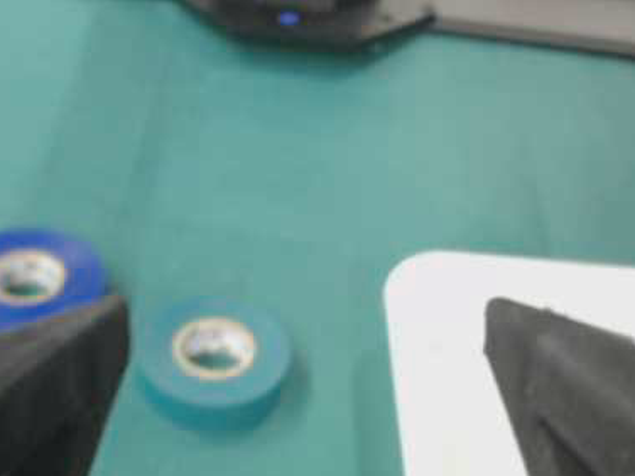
The point at <112, 159> lies at roughly 63.3cm from the camera.
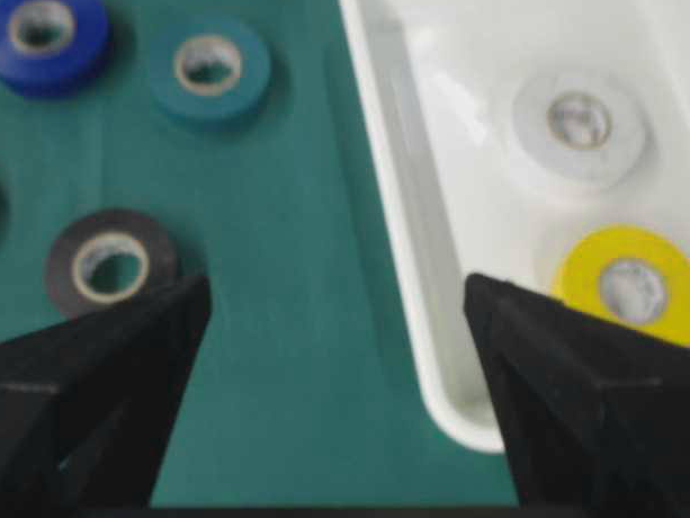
The point at <229, 372> lies at roughly 36.7cm from the camera.
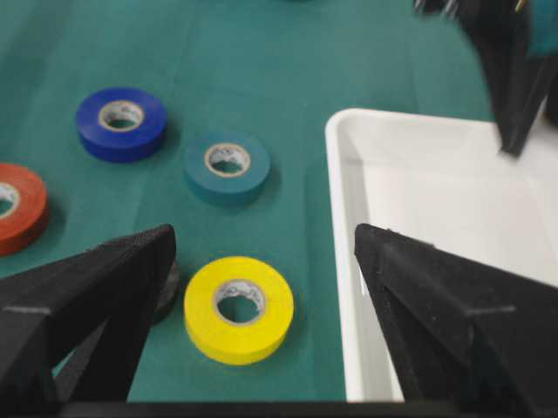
The point at <337, 265> lies at roughly 39.0cm from the camera.
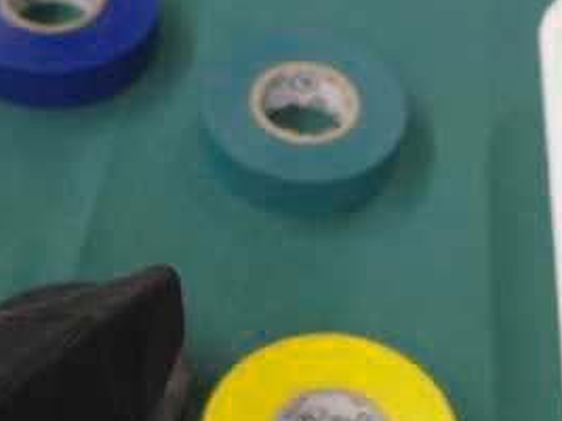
The point at <234, 156> lies at roughly 45.2cm from the camera.
